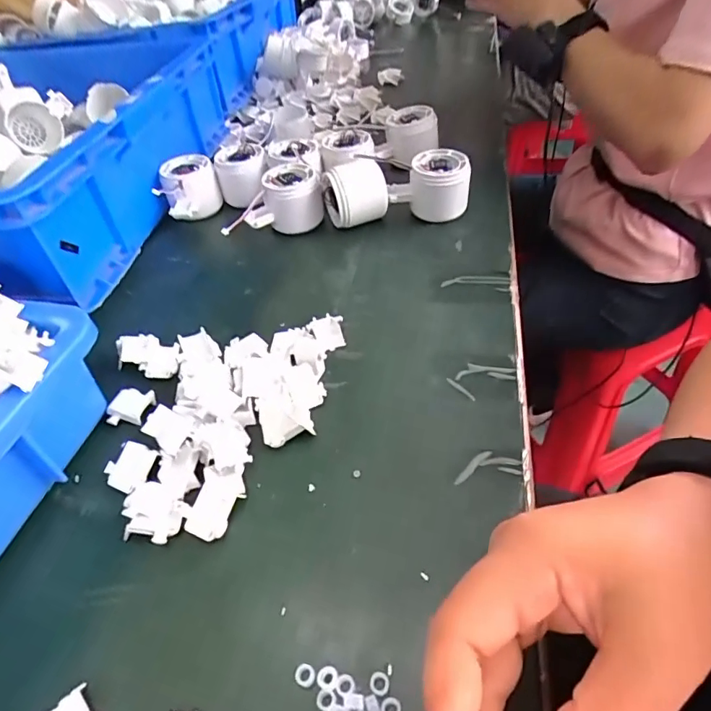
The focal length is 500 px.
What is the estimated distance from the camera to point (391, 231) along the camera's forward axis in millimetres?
501

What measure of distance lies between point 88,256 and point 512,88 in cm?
115.9

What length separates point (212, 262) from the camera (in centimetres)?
50.1

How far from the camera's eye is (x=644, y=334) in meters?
0.718

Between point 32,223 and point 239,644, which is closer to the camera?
point 239,644

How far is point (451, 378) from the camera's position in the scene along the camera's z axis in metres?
0.359

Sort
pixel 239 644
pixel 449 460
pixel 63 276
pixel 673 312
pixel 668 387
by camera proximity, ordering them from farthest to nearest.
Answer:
1. pixel 668 387
2. pixel 673 312
3. pixel 63 276
4. pixel 449 460
5. pixel 239 644

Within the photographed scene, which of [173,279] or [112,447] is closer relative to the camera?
[112,447]

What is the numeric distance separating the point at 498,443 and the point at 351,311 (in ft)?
0.556

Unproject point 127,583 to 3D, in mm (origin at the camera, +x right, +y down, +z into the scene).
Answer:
(-127, 127, 278)

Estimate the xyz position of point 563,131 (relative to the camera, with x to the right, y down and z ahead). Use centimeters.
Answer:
(64.7, -69.6, 155.5)

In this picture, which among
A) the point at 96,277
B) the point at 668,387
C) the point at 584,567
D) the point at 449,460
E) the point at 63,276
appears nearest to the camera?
the point at 584,567

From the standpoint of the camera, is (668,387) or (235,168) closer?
(235,168)

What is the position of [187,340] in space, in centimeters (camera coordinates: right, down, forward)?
(-13.1, -1.2, 39.2)

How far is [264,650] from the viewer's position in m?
0.247

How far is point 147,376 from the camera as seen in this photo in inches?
15.13

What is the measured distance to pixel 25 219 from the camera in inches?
14.45

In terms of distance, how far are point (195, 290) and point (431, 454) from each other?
27.7cm

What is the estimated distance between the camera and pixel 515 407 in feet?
1.095

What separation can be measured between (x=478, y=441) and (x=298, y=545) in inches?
5.04

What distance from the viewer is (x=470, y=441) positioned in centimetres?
32.1

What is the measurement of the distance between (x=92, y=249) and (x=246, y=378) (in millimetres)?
212

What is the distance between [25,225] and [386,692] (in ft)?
1.252
